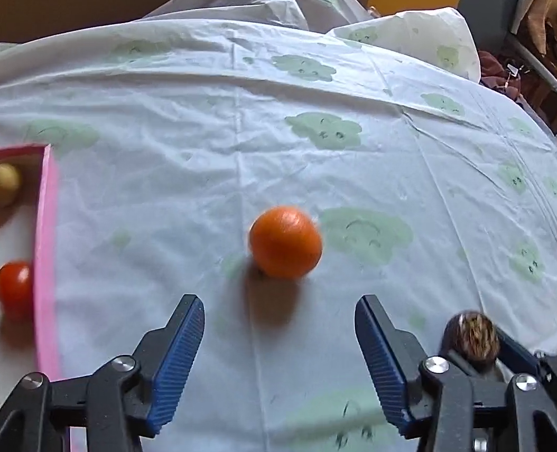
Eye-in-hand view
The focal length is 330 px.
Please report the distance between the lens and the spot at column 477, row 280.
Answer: The spot at column 477, row 280 sits about 21.0cm away.
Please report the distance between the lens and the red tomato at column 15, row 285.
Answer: The red tomato at column 15, row 285 sits about 11.4cm away.
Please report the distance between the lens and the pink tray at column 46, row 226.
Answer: The pink tray at column 46, row 226 sits about 13.9cm away.
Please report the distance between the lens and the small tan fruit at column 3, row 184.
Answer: The small tan fruit at column 3, row 184 sits about 14.1cm away.
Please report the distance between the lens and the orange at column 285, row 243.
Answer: The orange at column 285, row 243 sits about 15.7cm away.
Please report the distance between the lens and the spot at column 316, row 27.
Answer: The spot at column 316, row 27 sits about 58.2cm away.
